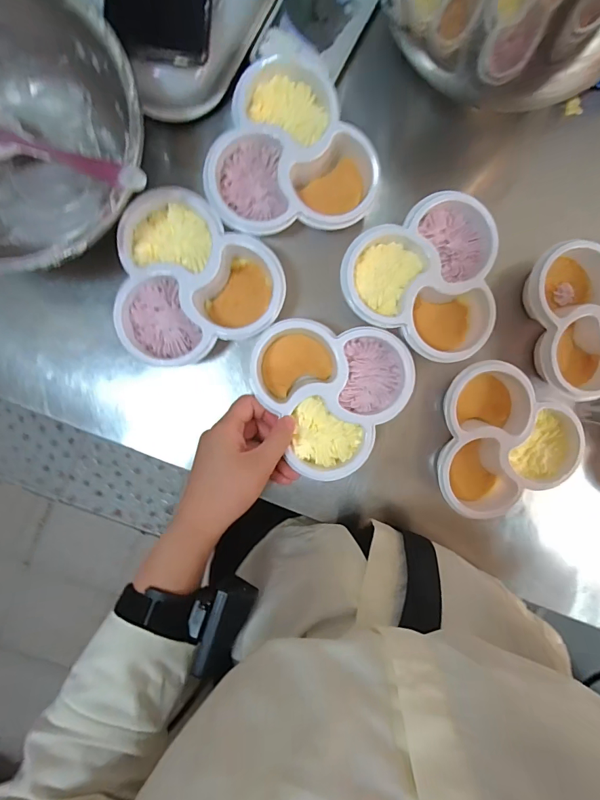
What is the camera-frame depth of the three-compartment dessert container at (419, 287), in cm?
37.1
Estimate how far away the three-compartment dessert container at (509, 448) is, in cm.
39.3
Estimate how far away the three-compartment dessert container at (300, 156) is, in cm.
34.9
